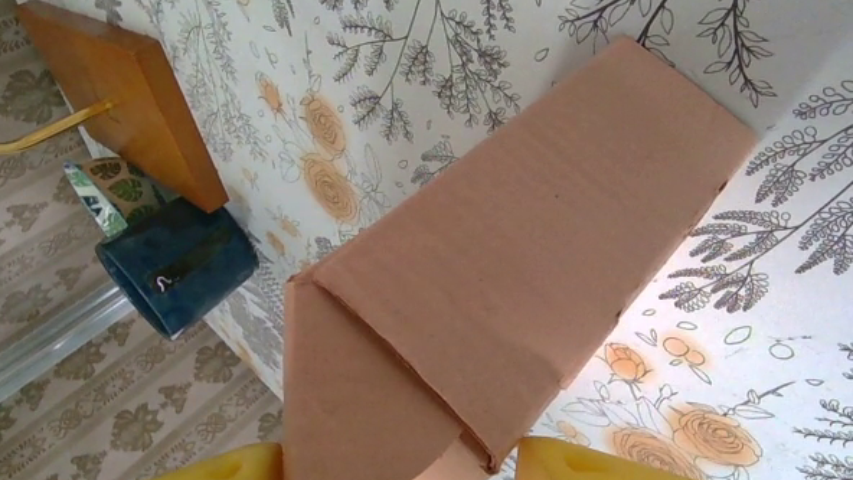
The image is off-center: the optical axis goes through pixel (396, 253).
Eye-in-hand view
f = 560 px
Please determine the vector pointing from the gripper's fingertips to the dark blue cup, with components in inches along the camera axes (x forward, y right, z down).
[11.6, -5.8, -1.3]
